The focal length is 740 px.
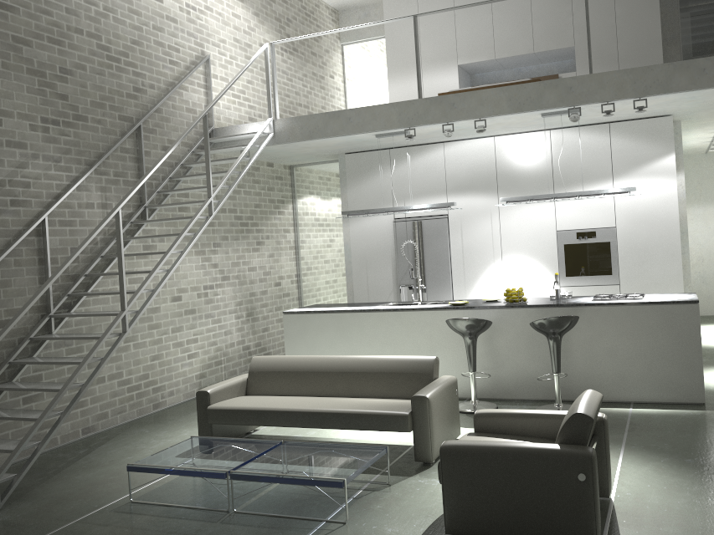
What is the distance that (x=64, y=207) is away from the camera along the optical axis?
705 centimetres

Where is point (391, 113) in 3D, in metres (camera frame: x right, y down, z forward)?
(0.39, -1.77, 8.45)

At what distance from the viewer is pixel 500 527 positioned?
13.4 feet

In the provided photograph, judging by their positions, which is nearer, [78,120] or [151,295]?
[151,295]

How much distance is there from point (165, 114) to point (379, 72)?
5639 millimetres

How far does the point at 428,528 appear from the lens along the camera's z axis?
4395mm

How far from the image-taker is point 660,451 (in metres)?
5.63

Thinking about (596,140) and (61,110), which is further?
(596,140)

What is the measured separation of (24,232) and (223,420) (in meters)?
2.45

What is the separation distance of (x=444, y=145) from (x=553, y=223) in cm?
176

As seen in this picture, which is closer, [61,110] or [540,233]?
[61,110]

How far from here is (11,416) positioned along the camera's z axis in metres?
5.71

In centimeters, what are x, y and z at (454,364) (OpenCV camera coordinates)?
(103, 102, 790)

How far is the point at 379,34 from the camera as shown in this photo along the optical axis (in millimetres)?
13118

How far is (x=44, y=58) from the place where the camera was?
22.6ft

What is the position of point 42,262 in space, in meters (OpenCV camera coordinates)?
(-2.89, -0.05, 6.78)

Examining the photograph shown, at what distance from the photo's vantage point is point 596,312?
7316mm

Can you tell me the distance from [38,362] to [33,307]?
0.69 metres

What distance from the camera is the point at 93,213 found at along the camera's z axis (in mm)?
7406

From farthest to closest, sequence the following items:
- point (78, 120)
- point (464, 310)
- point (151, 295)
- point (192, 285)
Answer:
point (192, 285), point (464, 310), point (78, 120), point (151, 295)

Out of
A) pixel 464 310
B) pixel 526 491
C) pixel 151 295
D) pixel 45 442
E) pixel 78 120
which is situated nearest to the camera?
pixel 526 491

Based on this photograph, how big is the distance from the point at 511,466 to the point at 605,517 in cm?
82

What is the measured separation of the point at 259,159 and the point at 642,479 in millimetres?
6950
